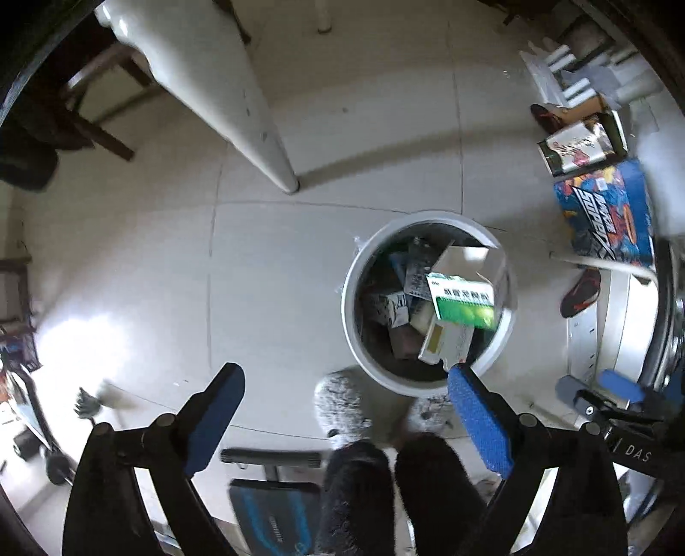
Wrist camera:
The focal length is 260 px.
[request] How much more distant than point (284, 176) is point (147, 403)?
[reply] ~17.2 cm
[request] What's the depth to point (297, 455)?
[reply] ~62.7 cm
[request] Checking: how far is point (212, 495) from my camera right now?
[reply] ~65.6 cm
[request] What is the distance between the camera and point (343, 256)?
[reply] ~59.0 cm
[request] Checking: how far is point (171, 398) from my camera right now?
[reply] ~62.3 cm
